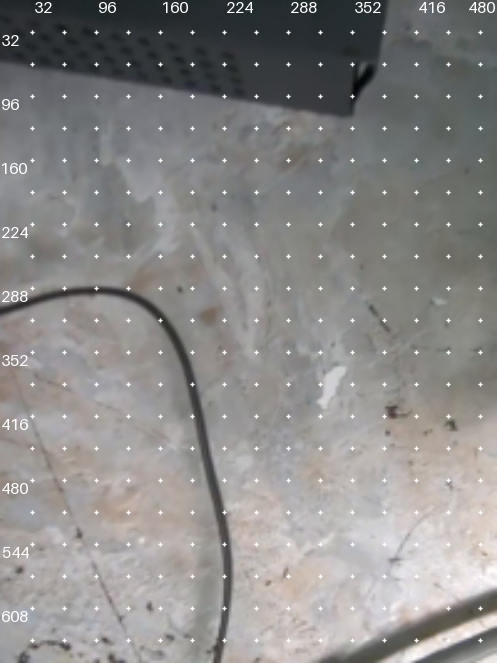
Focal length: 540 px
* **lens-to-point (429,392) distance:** 13 centimetres
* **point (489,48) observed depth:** 14 centimetres
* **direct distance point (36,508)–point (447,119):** 13 centimetres
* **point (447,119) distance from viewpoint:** 14 centimetres
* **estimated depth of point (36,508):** 14 centimetres
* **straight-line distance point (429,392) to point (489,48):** 8 centimetres
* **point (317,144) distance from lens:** 14 centimetres
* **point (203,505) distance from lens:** 14 centimetres
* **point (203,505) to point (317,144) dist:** 9 centimetres
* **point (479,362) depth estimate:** 13 centimetres
